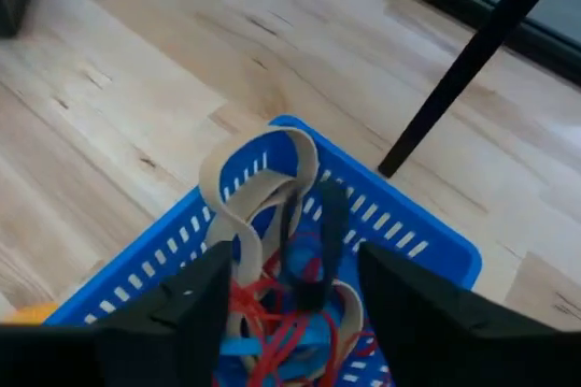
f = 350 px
How much left-right adjustment before the fingers are lined up with the blue bin at pixel x=390, y=221?
51 mm right

Along the approach direction, how far is the blue bin at pixel x=390, y=221 past the fingertips?
57 mm

